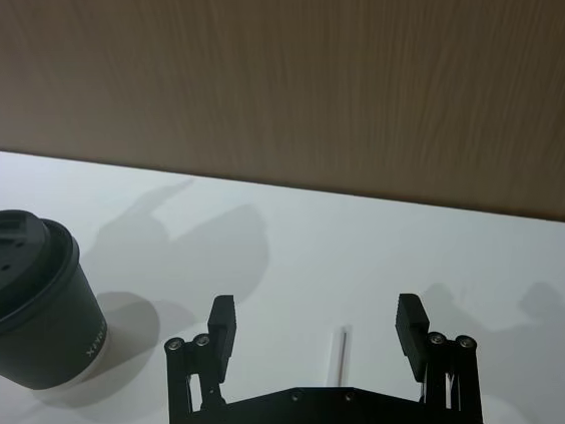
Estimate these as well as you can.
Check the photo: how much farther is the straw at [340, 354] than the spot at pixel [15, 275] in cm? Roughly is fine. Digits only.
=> 6
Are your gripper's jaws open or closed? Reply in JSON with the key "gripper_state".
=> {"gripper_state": "open"}
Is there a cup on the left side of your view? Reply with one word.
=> Yes
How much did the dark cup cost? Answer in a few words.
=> Can't tell from the photo.
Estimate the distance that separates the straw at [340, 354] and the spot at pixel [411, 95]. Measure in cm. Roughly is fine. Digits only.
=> 21
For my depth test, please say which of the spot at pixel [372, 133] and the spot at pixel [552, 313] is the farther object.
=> spot at pixel [372, 133]
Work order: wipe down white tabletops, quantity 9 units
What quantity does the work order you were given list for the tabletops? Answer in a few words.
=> 9 units
